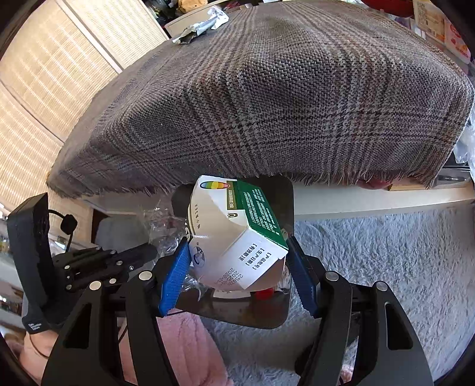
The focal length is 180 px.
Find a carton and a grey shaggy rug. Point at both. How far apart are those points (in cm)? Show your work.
Carton: pixel (238, 247), depth ≈ 9.3 cm
Grey shaggy rug: pixel (367, 257), depth ≈ 32.6 cm
Difference across the image ≈ 32.1 cm
Depth difference = 32.6 - 9.3 = 23.3 cm
Total distance = sqrt(difference across the image^2 + depth difference^2) = sqrt(32.1^2 + 23.3^2) = 39.7 cm
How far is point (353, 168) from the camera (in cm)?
17.5
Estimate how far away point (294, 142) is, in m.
0.159
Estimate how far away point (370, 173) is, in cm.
17.8
